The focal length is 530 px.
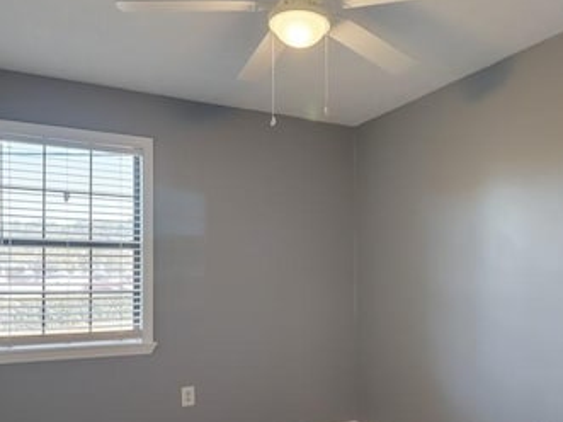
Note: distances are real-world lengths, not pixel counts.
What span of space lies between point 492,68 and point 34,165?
270 centimetres

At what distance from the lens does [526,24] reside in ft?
8.05

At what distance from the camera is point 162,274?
352 centimetres

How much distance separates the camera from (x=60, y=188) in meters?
3.37

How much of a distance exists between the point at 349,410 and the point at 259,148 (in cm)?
210

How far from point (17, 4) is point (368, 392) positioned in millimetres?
3154

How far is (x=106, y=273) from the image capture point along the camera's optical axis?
3.42 metres

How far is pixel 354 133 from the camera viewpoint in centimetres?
419

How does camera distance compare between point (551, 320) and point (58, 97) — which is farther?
point (58, 97)

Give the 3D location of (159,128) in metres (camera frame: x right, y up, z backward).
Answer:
(-0.77, 0.52, -3.61)

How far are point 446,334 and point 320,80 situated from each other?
5.66ft

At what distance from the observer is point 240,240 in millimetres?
3759

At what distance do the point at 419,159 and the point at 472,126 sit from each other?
1.60 ft

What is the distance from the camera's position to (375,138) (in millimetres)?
3951

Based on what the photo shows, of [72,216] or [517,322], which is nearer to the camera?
[517,322]

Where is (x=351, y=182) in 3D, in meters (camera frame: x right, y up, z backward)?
(0.56, 0.21, -4.15)

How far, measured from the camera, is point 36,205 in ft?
10.9

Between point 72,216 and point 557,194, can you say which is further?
point 72,216

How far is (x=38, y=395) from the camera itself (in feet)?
10.4

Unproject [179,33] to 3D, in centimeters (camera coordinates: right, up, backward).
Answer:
(-47, 84, -270)

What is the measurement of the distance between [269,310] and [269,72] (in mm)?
1654

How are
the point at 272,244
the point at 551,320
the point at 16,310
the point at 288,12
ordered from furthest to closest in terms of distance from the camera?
the point at 272,244 → the point at 16,310 → the point at 551,320 → the point at 288,12

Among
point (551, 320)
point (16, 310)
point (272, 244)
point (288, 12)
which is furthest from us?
point (272, 244)
